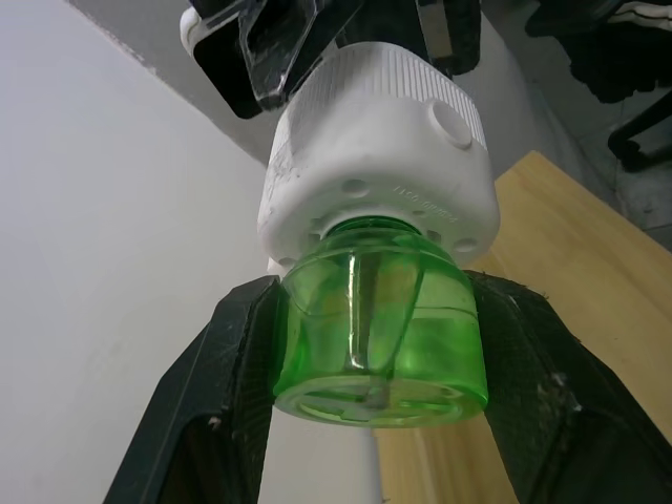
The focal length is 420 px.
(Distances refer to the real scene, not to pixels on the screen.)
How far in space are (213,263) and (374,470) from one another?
0.256 m

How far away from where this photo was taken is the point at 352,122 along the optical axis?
0.085m

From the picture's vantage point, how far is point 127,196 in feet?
1.320

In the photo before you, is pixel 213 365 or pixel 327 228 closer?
pixel 213 365

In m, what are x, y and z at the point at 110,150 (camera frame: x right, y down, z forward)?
(-0.232, -0.103, 0.433)

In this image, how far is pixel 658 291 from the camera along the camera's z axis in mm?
277

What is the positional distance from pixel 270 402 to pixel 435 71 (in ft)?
0.275

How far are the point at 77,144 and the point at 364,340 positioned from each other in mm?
435

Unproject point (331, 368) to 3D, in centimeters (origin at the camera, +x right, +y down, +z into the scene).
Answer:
(0.0, 2.0, 6.8)

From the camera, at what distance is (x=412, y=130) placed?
0.279 ft

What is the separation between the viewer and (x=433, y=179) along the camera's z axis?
83 millimetres

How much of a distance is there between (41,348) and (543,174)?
46.7cm

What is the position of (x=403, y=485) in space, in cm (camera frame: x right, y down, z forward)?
(6.0, 19.9, 34.6)

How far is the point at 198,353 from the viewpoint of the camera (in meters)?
0.067

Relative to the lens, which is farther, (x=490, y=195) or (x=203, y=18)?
(x=203, y=18)

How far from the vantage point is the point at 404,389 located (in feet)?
0.233

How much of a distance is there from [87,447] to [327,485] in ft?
0.612

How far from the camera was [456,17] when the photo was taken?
0.125 metres

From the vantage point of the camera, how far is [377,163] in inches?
3.13

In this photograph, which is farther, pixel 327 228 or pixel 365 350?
pixel 327 228

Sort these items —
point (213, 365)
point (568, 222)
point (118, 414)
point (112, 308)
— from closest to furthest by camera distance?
point (213, 365) → point (118, 414) → point (112, 308) → point (568, 222)

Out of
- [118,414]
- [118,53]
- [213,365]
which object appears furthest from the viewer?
[118,53]

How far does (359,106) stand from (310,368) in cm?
5.4
